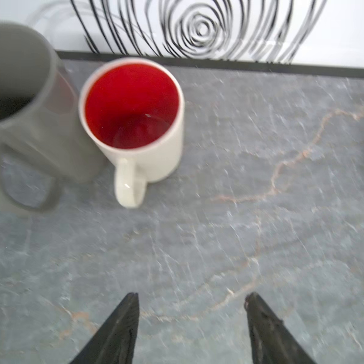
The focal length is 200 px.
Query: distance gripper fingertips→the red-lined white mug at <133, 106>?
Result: Looks like 19.9 cm.
